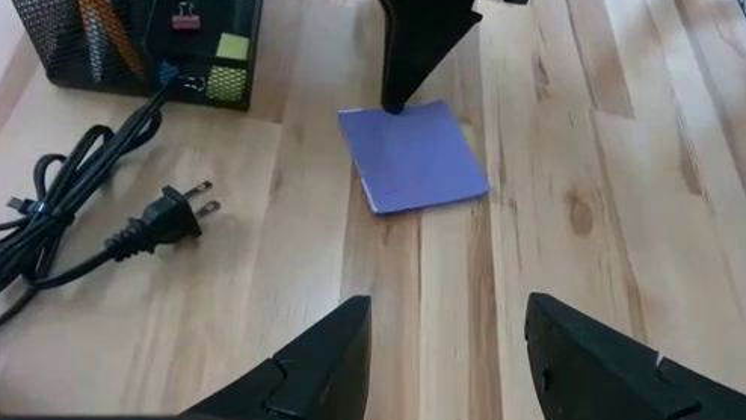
Determine if the end effector, advanced 100mm along its pointing direction, would still be short of the organizer at column 138, row 20. yes
In the approach direction, what's the distance between the fingertips and the plug at column 153, row 224, in mm? 115
Tell me the up/down offset of the organizer at column 138, row 20 relative to the end effector's line of sight in the wrist image. I need it in mm. Use signs: + is up. 74
In this wrist-cam shot, is the plug at column 153, row 224 on the left or the right side of the fingers? left
am i left of the organizer at column 138, row 20 no
